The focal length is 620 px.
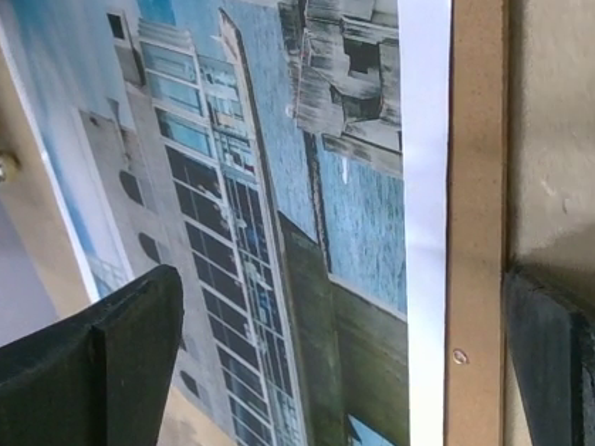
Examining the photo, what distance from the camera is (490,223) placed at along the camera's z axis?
13.9 cm

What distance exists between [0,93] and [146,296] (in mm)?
332

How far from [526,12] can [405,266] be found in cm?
7.9

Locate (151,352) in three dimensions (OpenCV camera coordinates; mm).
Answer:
(-29, 26, 128)

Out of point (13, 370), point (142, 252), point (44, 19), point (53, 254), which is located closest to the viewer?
point (13, 370)

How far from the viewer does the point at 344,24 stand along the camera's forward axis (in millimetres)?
146

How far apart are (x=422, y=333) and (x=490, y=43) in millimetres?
89

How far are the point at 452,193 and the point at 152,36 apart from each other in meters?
0.13

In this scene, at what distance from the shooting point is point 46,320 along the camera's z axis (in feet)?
2.06

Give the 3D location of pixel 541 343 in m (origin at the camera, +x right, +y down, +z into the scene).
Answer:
(0.049, 0.024, 0.119)

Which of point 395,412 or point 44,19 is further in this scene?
point 44,19

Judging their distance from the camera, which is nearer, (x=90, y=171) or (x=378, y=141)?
(x=378, y=141)

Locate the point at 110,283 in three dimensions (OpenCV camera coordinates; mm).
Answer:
(-120, 39, 409)

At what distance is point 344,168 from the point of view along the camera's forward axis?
0.559ft

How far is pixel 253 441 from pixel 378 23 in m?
0.26

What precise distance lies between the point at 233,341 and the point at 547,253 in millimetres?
184

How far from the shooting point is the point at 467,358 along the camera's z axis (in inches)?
6.53

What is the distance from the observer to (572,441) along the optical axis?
103mm

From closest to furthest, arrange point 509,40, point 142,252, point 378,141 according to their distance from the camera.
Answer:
point 509,40 → point 378,141 → point 142,252

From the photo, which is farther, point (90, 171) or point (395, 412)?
point (90, 171)

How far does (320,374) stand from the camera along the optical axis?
0.777ft

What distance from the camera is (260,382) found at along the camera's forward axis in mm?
287

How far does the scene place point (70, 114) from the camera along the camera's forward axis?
0.32 m
